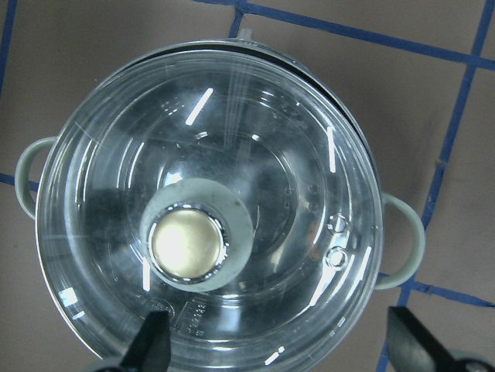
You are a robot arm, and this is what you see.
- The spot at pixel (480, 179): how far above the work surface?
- about 0.0 cm
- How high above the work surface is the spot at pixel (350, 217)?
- about 11.8 cm
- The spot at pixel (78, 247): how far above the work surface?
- about 12.6 cm
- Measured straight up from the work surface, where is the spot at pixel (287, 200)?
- about 7.6 cm
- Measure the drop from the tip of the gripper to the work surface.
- about 22.8 cm
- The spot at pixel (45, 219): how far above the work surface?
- about 13.8 cm
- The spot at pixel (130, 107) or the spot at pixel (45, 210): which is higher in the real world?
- the spot at pixel (45, 210)
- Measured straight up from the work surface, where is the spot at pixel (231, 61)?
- about 12.7 cm
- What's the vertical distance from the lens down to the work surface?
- about 38.3 cm
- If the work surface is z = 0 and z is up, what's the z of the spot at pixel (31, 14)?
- about 0.0 cm
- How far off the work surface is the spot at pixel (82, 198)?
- about 11.9 cm
